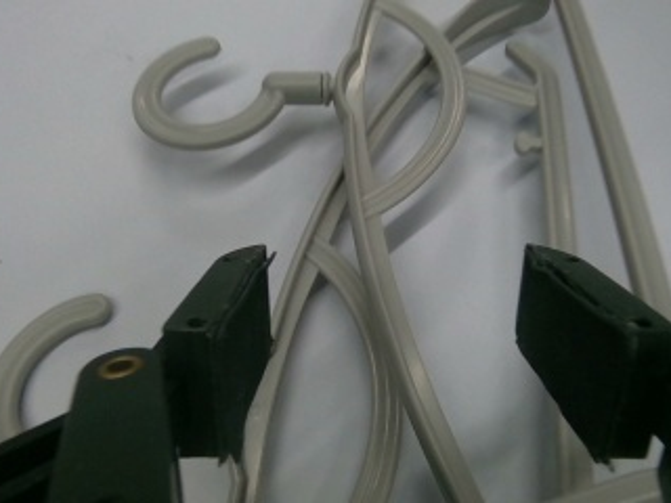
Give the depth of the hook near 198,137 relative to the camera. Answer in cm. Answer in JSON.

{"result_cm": 17.7}

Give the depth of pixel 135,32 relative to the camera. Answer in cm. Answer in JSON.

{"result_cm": 23.1}

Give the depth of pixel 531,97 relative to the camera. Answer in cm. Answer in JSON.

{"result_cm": 19.0}

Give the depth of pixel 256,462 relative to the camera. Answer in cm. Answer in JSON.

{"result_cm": 13.7}

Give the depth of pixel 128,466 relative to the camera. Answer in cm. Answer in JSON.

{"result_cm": 5.1}

